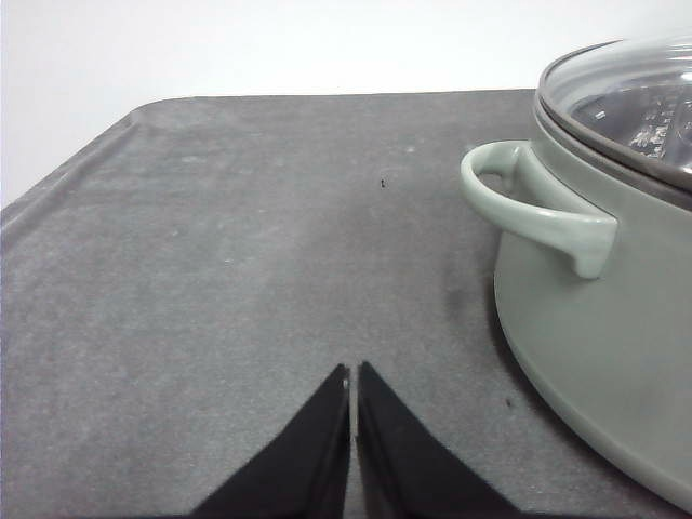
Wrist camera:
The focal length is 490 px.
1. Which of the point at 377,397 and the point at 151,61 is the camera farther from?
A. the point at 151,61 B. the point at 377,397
A
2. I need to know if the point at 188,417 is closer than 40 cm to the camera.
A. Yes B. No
A
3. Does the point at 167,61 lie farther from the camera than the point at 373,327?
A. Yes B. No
A
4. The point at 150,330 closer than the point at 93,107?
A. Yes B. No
A
